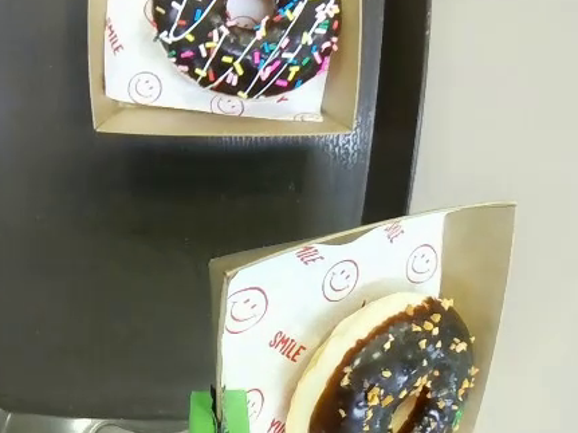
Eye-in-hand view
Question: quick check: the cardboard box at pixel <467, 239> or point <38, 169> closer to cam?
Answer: The cardboard box at pixel <467, 239> is in front.

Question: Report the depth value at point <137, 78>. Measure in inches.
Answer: About 9.6 inches.

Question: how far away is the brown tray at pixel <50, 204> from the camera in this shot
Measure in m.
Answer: It's about 0.256 meters away.

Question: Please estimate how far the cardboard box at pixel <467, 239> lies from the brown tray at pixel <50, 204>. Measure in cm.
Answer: Roughly 22.0 centimeters.

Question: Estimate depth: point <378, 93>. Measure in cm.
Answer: 28.6 centimeters from the camera.

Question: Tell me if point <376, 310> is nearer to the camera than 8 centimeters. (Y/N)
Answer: N.

